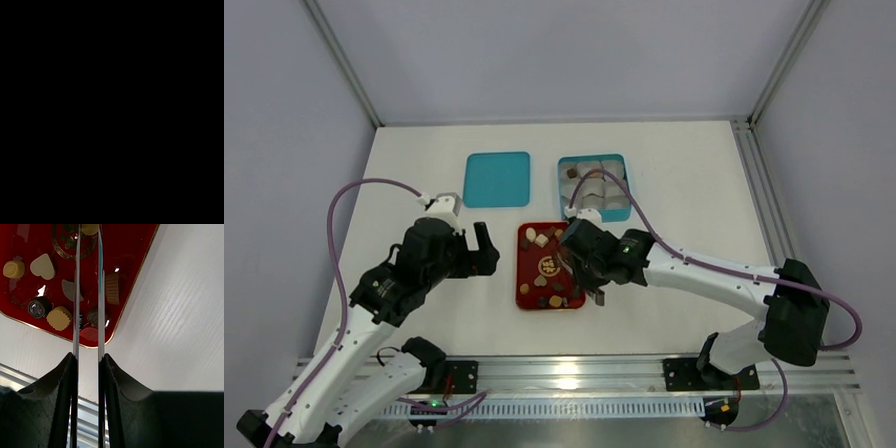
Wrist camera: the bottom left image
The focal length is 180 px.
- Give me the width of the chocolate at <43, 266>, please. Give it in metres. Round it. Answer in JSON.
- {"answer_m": 0.03}
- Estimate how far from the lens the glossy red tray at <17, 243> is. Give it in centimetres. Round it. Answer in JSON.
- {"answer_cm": 22}
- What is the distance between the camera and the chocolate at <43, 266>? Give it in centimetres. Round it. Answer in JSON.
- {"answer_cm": 22}
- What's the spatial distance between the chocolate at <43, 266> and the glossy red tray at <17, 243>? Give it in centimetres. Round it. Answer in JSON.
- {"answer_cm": 5}
